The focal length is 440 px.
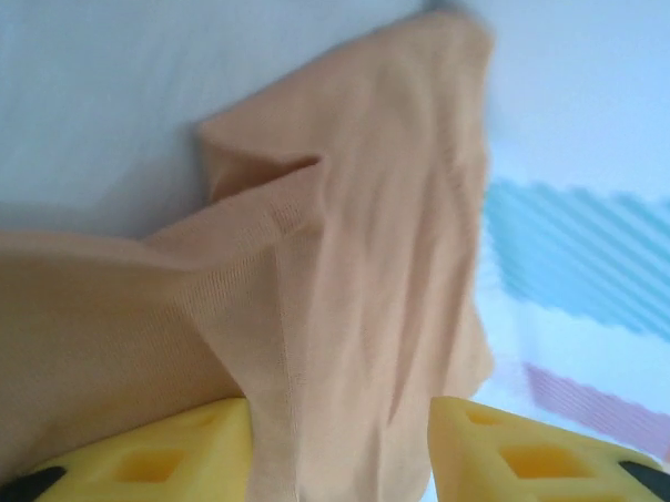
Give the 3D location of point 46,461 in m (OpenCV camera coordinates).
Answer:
(-0.044, 0.032, 0.066)

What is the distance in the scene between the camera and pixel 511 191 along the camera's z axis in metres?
0.155

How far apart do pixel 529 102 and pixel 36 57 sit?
11.5 centimetres

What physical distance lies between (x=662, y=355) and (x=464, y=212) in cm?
13.2

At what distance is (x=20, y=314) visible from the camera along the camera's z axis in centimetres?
6.3

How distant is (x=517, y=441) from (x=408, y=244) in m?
0.067

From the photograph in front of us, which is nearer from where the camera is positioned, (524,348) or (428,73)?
(428,73)

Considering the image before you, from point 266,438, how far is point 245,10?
0.293 feet

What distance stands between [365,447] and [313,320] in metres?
0.060

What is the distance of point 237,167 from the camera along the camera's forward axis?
0.276 ft

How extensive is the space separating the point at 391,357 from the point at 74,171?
0.102 metres

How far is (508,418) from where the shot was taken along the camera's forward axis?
0.077 meters

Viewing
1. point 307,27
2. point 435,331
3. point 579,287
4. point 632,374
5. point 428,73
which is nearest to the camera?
point 307,27

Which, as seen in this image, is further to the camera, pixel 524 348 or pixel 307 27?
pixel 524 348

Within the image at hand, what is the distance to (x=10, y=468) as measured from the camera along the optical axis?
2.62 inches

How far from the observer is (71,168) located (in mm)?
61

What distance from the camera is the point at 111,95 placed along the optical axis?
0.063 metres

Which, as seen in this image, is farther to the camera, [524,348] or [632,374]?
[524,348]

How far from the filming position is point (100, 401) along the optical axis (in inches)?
2.89

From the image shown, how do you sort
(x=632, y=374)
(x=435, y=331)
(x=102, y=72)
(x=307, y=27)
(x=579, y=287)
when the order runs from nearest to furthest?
(x=102, y=72) < (x=307, y=27) < (x=435, y=331) < (x=579, y=287) < (x=632, y=374)

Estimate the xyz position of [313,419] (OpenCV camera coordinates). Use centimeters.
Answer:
(-0.6, 4.5, 11.6)

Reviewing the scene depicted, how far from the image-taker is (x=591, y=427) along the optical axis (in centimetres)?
31.6

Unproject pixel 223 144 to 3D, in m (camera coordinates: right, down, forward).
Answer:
(-0.020, -0.019, 0.079)
